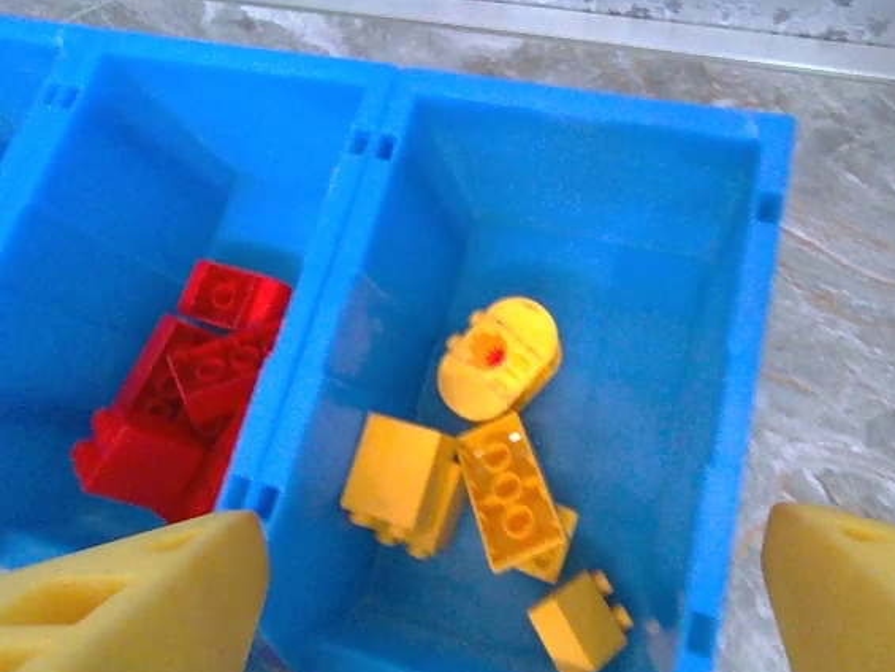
If a divider were set up midway between the red lego near (233,298) and the yellow brick near (512,501), which compartment would the red lego near (233,298) end up in, from the camera's view: left or right?
Answer: Left.
If this photo were mirrored top-to-bottom, would the yellow brick near (512,501) appear on the left or right of the red lego near (233,298)?
Answer: Right.
